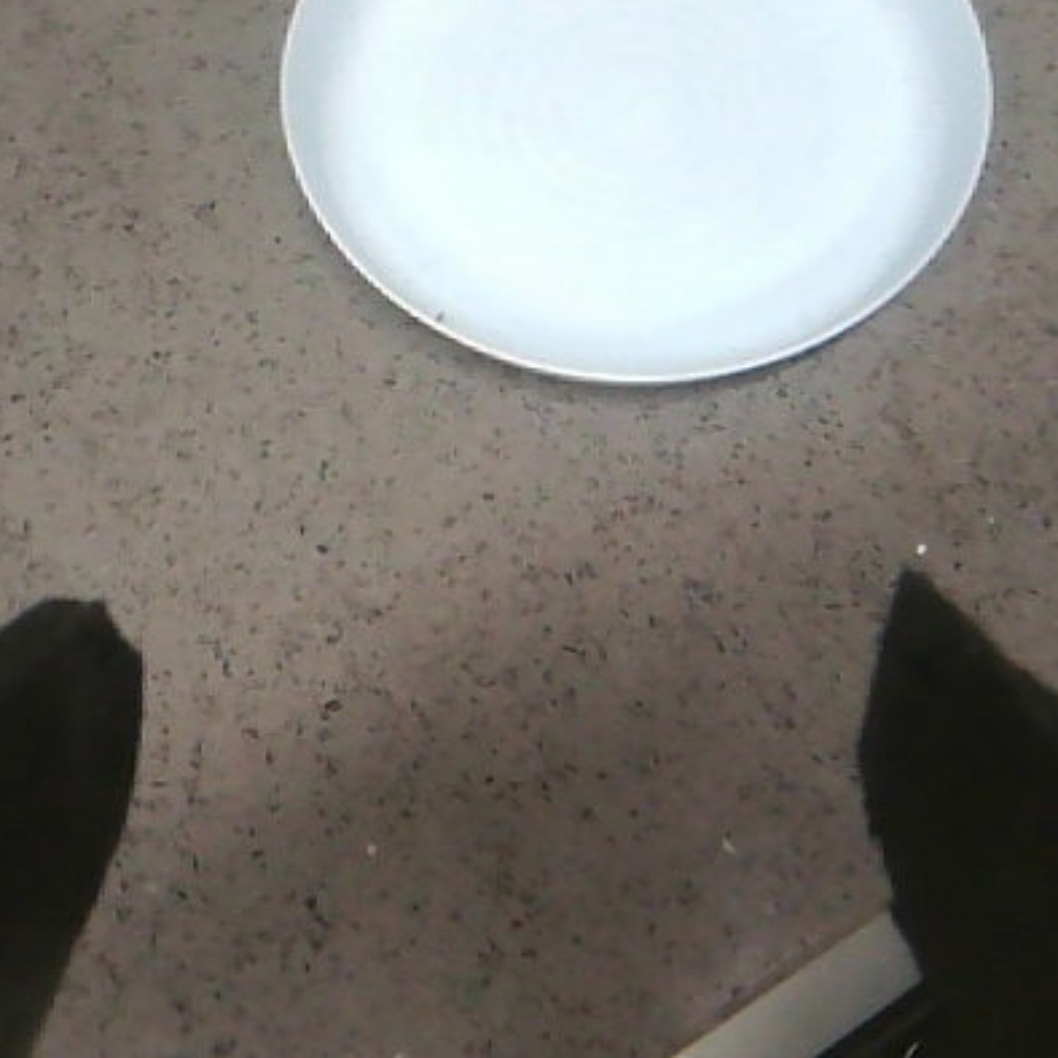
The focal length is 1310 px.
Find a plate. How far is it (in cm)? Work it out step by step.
Location: (635, 89)
Opposite edges: (283, 99), (989, 99)
Size in pixels = 989 - 283 = 706 px
True size: about 18.1 cm
Distance = focal length * true size / size in pixels = 1310 * 18.1 / 706 = 33.6 cm
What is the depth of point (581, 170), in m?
0.347
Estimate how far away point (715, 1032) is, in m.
0.265
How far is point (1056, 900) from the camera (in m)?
0.084
